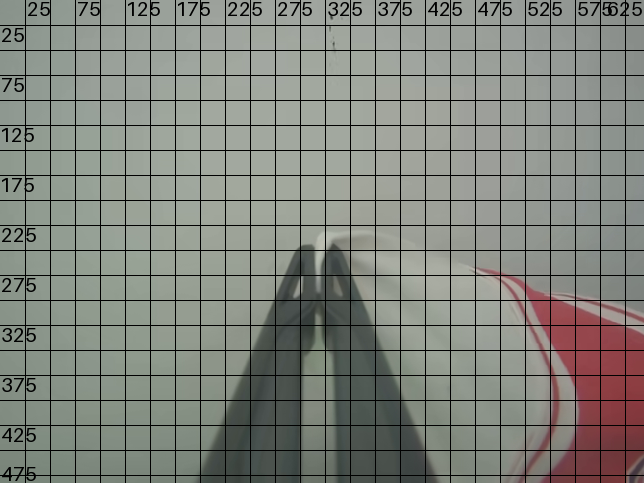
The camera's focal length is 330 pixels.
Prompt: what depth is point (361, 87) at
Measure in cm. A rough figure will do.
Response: Around 41 centimeters.

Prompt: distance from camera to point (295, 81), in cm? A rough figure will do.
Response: Around 40 centimeters.

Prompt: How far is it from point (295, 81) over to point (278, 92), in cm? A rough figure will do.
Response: Around 3 centimeters.

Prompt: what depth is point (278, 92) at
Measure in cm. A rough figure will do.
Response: Around 39 centimeters.

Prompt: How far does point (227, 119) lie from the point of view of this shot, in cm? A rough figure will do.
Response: Around 38 centimeters.

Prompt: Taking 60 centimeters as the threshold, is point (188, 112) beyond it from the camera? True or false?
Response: False.

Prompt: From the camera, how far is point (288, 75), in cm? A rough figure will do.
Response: Around 39 centimeters.

